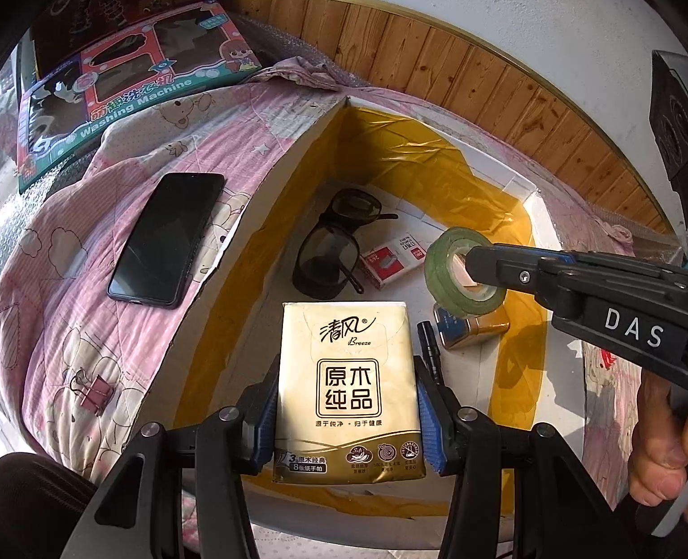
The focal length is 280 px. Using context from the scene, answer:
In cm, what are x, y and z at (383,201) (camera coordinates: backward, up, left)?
(-31.6, 9.3, -4.6)

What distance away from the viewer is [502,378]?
207 mm

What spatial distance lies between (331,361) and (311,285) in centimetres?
14.4

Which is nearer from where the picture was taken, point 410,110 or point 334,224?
point 334,224

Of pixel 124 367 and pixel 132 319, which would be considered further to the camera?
pixel 132 319

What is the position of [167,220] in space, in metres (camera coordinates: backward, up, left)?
(-0.246, 0.064, 0.188)

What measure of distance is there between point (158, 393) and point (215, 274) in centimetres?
5.8

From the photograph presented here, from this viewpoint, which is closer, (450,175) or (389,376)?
(389,376)

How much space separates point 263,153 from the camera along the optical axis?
33.4cm

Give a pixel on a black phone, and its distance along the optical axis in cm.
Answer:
[169,239], 23.6 cm

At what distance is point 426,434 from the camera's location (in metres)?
0.08

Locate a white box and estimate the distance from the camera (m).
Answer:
(276, 165), 0.149 m

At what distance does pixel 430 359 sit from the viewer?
226mm

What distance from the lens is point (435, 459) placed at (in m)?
0.07

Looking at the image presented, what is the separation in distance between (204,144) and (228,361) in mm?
317

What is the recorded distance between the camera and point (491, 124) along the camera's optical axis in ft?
1.72

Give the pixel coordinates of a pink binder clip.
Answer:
(94, 391)

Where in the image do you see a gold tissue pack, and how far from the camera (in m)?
(346,344), 0.103 m

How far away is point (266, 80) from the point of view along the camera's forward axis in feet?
1.35

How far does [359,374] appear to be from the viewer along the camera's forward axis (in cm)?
9.5
